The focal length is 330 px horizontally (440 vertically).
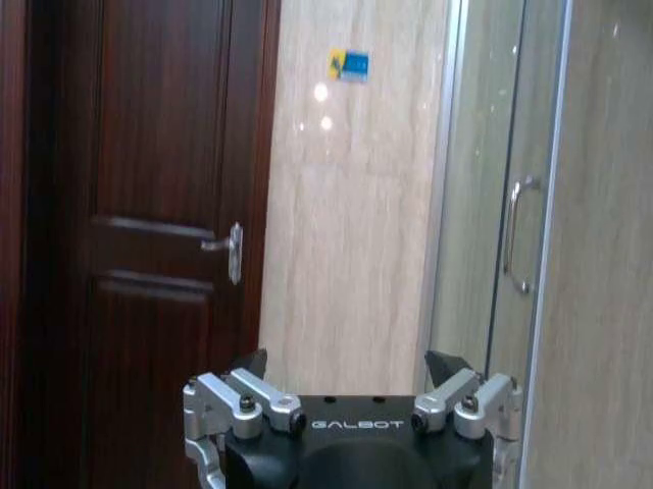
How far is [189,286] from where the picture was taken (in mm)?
1175

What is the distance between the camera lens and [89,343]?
3.870 feet

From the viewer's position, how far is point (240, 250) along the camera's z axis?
1.158 metres

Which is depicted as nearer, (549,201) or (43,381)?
(549,201)

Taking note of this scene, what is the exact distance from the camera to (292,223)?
1.065 m

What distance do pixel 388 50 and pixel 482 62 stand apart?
281mm

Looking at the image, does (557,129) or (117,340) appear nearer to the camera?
(557,129)

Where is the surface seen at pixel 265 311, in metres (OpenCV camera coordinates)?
(-0.211, 0.148, 1.076)

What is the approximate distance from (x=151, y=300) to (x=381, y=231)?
82.6 cm

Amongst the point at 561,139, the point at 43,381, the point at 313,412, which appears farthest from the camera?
the point at 43,381

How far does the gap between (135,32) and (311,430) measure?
52.99 inches

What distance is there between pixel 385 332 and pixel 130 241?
0.915 m

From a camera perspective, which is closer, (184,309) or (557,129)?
(557,129)

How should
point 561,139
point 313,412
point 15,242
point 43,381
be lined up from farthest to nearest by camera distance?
point 43,381, point 15,242, point 561,139, point 313,412

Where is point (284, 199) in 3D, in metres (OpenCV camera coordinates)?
(-0.150, -0.123, 1.062)

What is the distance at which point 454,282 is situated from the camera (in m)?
0.980

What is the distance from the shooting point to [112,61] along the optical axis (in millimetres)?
1129

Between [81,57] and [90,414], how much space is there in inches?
37.19

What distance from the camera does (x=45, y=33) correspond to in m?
1.072

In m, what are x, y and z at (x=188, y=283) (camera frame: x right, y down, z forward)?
(-0.507, 0.089, 1.175)

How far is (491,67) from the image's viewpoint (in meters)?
0.867

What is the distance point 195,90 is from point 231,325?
24.66 inches

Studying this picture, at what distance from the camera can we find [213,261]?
117.0 cm
